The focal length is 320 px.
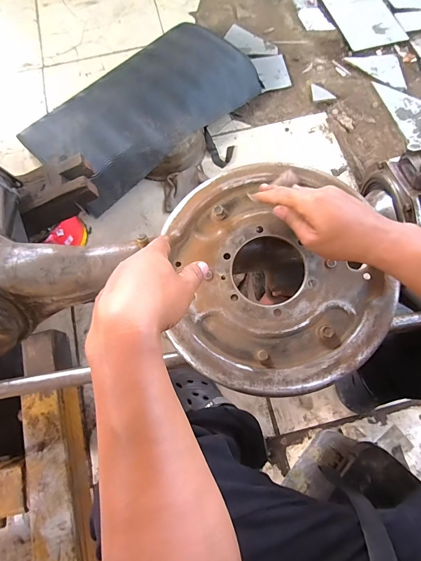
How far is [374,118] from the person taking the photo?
91.4 cm

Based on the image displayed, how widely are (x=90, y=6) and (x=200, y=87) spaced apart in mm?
559

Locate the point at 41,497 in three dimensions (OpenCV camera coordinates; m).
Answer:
(-0.269, 0.346, 0.508)

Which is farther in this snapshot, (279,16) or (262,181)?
(279,16)

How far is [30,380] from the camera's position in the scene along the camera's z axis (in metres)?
0.404

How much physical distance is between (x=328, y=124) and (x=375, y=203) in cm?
55.2

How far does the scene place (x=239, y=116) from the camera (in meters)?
0.927

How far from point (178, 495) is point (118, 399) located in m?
0.070

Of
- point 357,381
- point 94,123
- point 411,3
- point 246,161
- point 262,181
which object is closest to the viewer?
point 262,181

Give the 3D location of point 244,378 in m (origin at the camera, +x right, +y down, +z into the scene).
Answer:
(0.040, 0.114, 0.370)

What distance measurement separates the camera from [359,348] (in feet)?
1.188

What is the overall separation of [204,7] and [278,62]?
316 millimetres

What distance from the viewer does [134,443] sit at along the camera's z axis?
20.4 centimetres

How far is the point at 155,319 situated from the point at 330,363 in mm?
230

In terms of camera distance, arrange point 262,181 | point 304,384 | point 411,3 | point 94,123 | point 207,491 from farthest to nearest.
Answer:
point 411,3 > point 94,123 > point 262,181 > point 304,384 > point 207,491

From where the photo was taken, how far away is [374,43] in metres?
1.004

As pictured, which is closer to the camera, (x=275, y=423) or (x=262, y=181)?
(x=262, y=181)

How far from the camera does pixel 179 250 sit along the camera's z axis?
43.6cm

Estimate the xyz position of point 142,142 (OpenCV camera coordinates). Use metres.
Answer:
(-0.159, -0.325, 0.749)

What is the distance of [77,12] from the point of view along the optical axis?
101.5 centimetres

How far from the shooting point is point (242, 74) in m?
0.835

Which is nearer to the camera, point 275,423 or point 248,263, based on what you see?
point 248,263

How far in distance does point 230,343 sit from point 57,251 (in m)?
0.276
